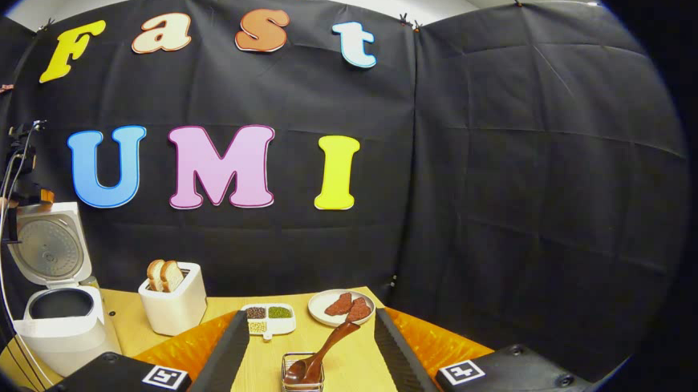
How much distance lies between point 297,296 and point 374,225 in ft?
1.436

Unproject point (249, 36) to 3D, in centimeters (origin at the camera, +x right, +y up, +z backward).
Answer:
(-33.7, 68.2, -73.0)

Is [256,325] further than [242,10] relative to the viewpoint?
No

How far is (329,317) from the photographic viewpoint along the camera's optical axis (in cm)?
64.0

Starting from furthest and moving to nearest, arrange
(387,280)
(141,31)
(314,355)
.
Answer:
(387,280), (141,31), (314,355)

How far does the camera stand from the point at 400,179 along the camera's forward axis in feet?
3.460

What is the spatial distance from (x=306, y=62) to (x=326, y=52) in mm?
104

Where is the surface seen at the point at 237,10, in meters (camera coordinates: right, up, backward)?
(-0.391, 0.842, -0.683)

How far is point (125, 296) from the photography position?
55.0 centimetres

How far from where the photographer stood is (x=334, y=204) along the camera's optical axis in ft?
3.074

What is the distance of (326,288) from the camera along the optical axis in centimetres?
96.5

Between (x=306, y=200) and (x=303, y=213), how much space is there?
2.18 inches

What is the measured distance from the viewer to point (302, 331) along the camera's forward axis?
579 mm

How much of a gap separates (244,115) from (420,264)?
0.933m

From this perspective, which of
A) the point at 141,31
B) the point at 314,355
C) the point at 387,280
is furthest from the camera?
the point at 387,280

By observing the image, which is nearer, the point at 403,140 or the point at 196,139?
the point at 196,139

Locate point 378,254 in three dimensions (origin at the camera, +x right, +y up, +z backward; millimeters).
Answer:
(128, -276, -1050)

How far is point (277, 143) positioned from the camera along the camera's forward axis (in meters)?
0.826

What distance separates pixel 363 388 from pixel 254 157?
0.802 m

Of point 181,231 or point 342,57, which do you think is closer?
point 181,231

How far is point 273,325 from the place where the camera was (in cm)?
57.4

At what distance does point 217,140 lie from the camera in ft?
2.426

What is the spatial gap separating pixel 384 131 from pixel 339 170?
26.6 centimetres
